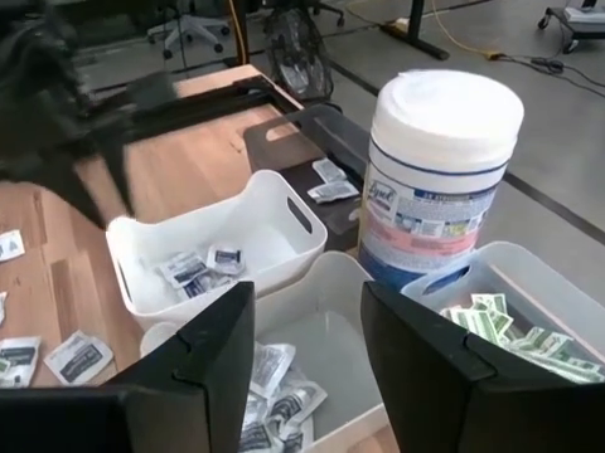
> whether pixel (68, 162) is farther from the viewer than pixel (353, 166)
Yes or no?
No.
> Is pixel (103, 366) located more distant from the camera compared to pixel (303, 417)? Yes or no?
Yes.
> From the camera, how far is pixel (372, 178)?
34.2 cm.
